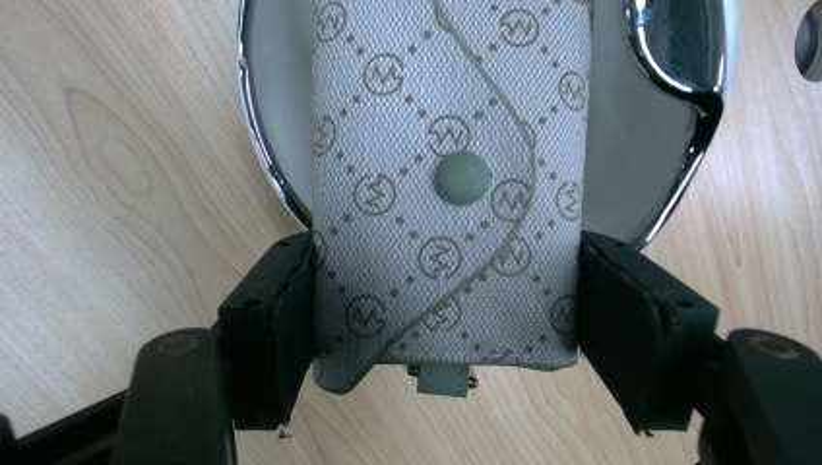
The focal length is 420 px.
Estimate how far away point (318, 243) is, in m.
0.083
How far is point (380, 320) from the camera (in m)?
0.081
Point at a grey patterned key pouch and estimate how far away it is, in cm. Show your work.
Location: (448, 121)
Edge pixels: (316, 197), (580, 197)
Size in the image = 580 - 316 = 264 px
Actual size ~ 5.2 cm
Distance = focal length * actual size / size in the image = 420 * 5.2 / 264 = 8.3 cm
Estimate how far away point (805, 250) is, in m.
0.301
